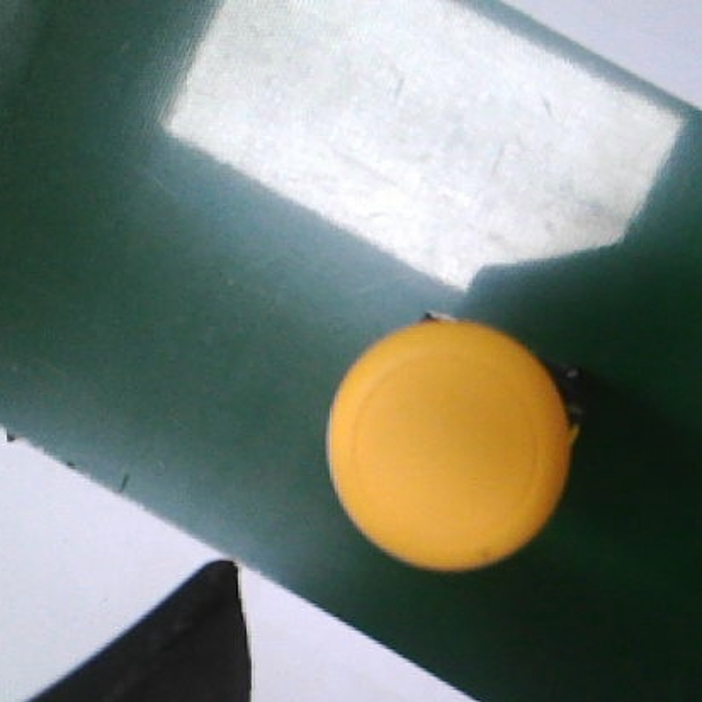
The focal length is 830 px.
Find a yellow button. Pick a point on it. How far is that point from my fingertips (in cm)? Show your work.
Where the fingertips would meet: pixel (494, 618), depth ≈ 11.7 cm
Yellow button: pixel (449, 434), depth ≈ 11.9 cm
Forward = object depth − fingertip depth = 11.9 − 11.7 = 0.2 cm
Right of the fingertips ≈ -0.6 cm
Down from the fingertips ≈ -2.5 cm
Distance = √(forward² + right² + down²) = √(0.2² + (-0.6)² + (-2.5)²) = 2.6 cm
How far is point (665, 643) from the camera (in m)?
0.202
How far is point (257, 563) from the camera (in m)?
0.210
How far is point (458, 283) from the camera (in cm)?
19.8
